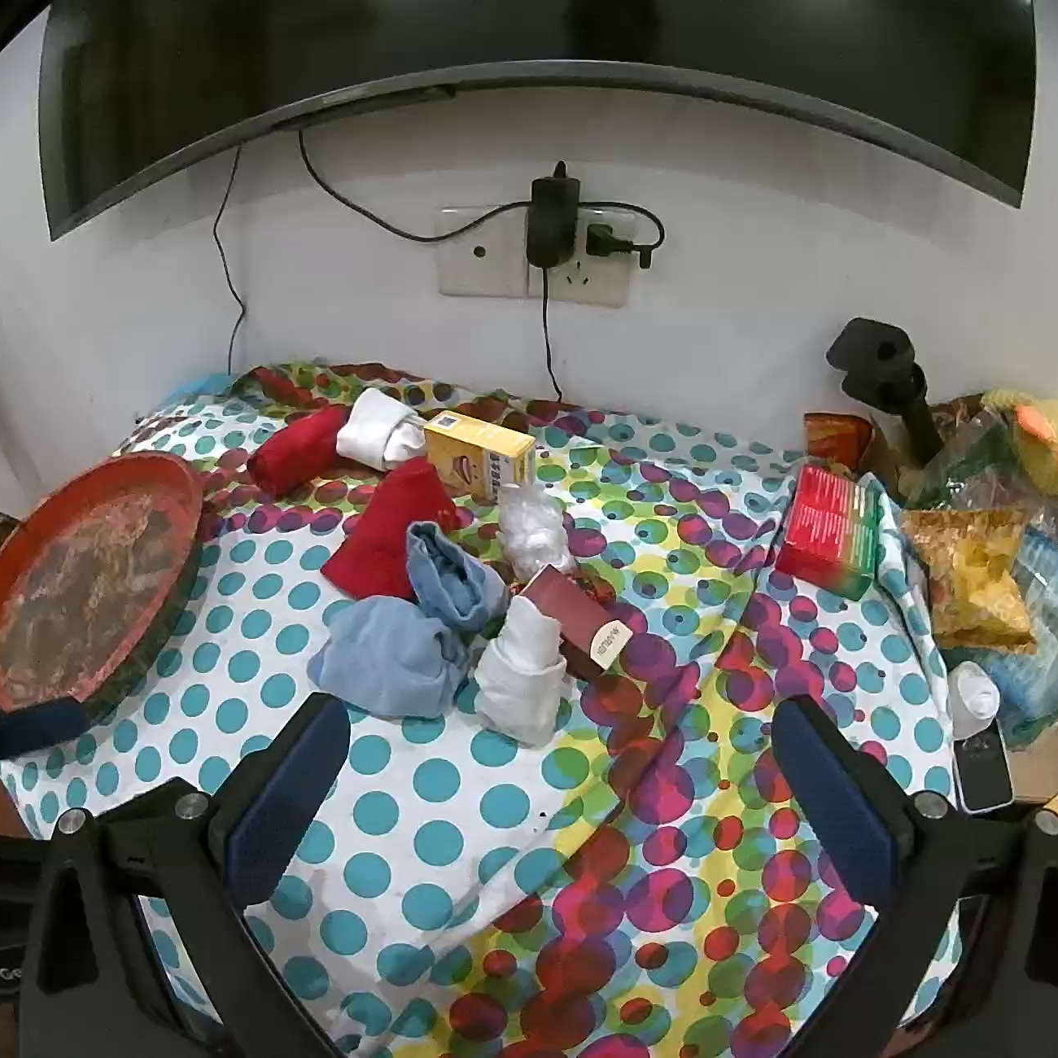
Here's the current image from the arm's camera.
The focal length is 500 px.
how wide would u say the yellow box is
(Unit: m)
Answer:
0.058 m
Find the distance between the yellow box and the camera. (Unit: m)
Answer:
0.356 m
